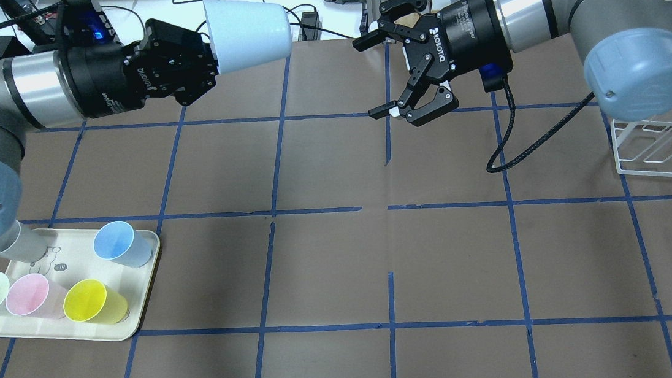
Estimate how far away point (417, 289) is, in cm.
80.8
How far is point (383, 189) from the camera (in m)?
0.91
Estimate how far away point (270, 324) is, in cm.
79.7
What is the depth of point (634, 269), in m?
0.80
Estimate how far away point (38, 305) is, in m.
0.77
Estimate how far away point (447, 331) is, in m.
0.78
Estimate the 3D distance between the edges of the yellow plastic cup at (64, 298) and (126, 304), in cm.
9.8
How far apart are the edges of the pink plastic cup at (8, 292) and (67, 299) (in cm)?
11.9
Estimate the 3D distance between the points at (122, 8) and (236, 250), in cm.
96.3
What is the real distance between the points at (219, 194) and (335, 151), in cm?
26.5
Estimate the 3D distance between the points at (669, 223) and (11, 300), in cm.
123.4
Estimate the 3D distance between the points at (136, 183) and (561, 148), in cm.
92.8
